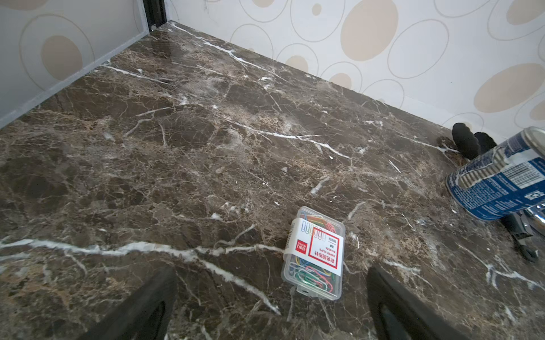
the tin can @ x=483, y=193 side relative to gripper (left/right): Right.
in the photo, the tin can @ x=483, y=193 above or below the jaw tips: Above.
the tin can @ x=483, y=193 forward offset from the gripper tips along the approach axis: 17.1 centimeters.
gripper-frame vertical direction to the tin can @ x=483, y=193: Down.
